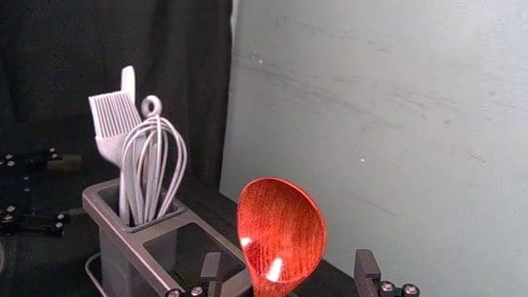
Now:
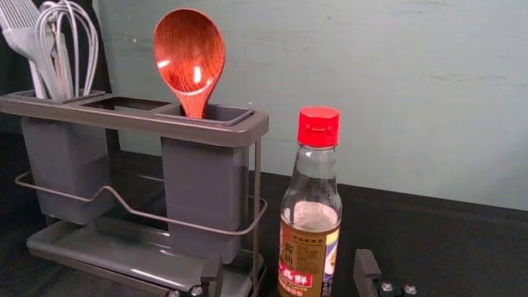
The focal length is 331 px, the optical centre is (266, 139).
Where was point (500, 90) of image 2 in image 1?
out of view
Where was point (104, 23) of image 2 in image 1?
[237, 35]
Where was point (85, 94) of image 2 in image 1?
[160, 215]
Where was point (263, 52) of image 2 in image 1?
[393, 110]
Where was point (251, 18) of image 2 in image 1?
[390, 69]
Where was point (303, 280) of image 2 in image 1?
out of view
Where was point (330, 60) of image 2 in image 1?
[477, 144]
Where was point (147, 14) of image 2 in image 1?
[278, 39]
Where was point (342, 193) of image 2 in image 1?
out of view
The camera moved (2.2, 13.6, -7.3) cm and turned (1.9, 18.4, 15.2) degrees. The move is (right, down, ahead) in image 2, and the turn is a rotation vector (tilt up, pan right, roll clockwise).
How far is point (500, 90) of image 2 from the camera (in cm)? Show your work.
Same point in image 1: out of view, so can't triangulate
Depth by eye ≈ 67.4 cm
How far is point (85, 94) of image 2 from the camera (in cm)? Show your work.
Same point in image 1: (160, 215)
Lens distortion: small
Without the rotation = (160, 215) rotated by (-1.9, -18.4, -15.2) degrees = (56, 286)
Disparity in y = 286 − 94 = 192 px
Pixels from centre = 286 − 139 = 147 px
Depth = (focal length × move down − pixels from centre × move ahead) / disparity = (331 × 13.6 − 147 × (-7.3)) / 192 = (4501.6 − (-1073.1)) / 192 = 5574.7 / 192 = 29.0 cm
